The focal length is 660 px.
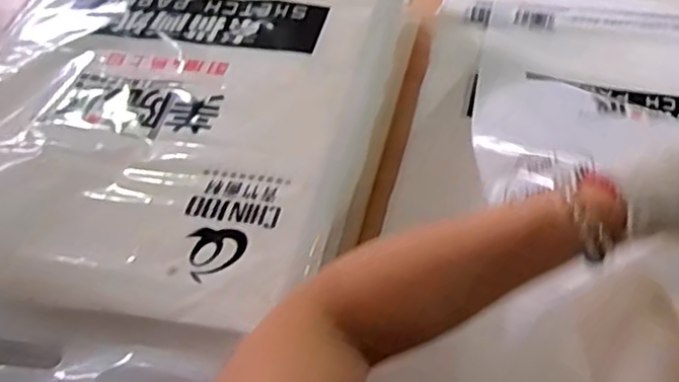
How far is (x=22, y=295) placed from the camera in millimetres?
571

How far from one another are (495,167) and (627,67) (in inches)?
11.99

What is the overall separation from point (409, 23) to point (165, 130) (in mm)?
422

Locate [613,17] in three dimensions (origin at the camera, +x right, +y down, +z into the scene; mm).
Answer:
(353, -222, 792)

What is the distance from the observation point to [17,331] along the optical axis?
56.7 centimetres

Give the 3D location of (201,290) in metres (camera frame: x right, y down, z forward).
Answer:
(-0.098, 0.071, 0.534)

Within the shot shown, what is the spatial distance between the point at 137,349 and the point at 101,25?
34.6cm

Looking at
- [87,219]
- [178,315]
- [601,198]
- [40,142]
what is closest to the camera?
[601,198]

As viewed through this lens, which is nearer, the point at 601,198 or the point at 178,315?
the point at 601,198

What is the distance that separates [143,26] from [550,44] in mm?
469

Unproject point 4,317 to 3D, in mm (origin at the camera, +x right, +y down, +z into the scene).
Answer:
(-248, 92, 570)

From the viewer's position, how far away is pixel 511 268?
15.67 inches

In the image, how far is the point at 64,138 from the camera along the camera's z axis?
2.075ft

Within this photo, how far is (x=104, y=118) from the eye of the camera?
0.638 m

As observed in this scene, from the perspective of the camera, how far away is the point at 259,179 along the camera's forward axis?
57.9 centimetres

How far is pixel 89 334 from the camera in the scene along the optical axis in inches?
21.66

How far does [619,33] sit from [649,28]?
0.040 m

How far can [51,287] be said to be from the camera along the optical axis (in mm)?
568

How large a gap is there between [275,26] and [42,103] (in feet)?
0.734

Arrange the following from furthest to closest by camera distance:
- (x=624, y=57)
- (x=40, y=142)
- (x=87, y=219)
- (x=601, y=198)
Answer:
(x=624, y=57)
(x=40, y=142)
(x=87, y=219)
(x=601, y=198)

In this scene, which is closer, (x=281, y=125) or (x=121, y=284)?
(x=121, y=284)

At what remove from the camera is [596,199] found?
1.232 ft
